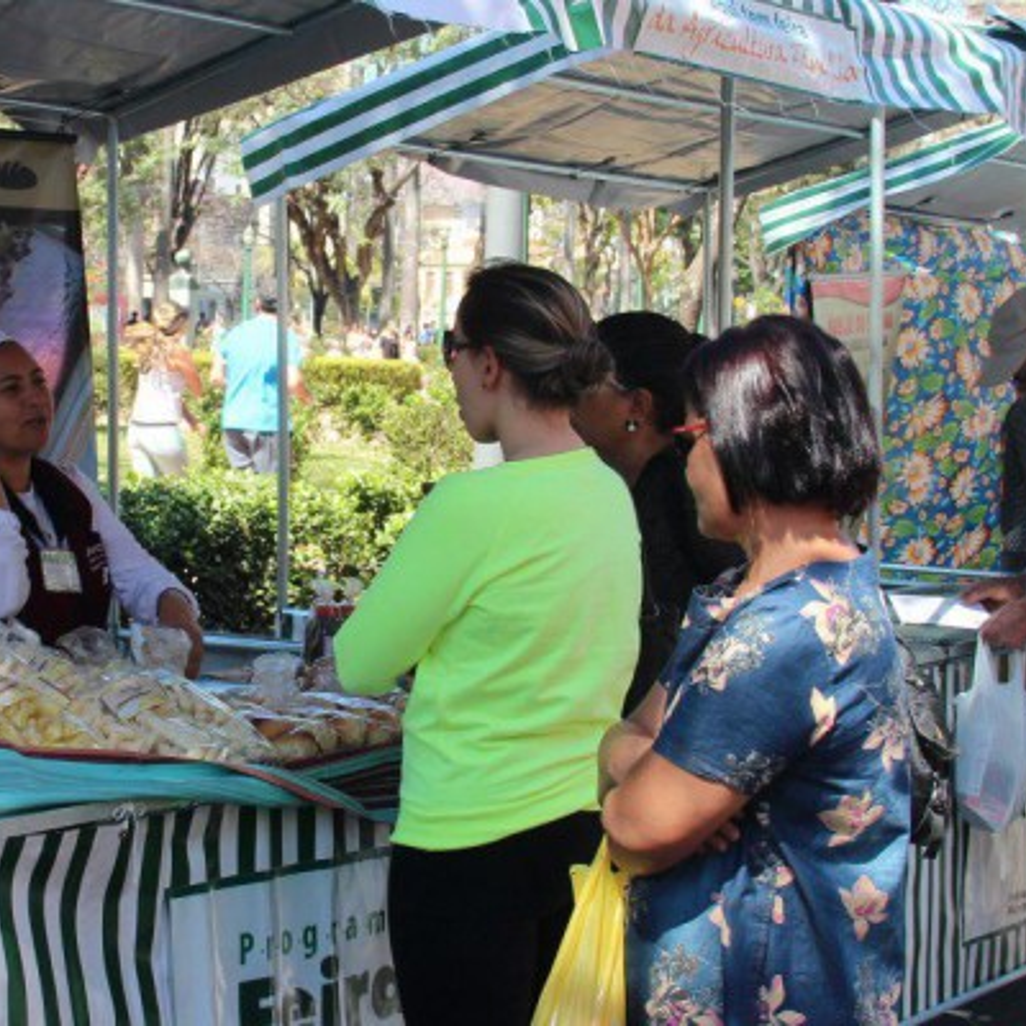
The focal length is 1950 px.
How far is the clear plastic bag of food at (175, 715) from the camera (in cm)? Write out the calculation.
Edges: (101, 704), (253, 725)
Actual size ≈ 31.1 cm
Size in the image = √((253 - 101)² + (725 - 704)²) = 153 px
Depth = focal length · actual size / size in the image = 1950 · 31.1 / 153 = 396.4 cm
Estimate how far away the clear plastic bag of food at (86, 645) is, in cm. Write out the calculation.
Edges: (56, 647), (124, 654)
Actual size ≈ 16.5 cm
Size in the image = √((124 - 56)² + (654 - 647)²) = 68 px
Depth = focal length · actual size / size in the image = 1950 · 16.5 / 68 = 473.2 cm
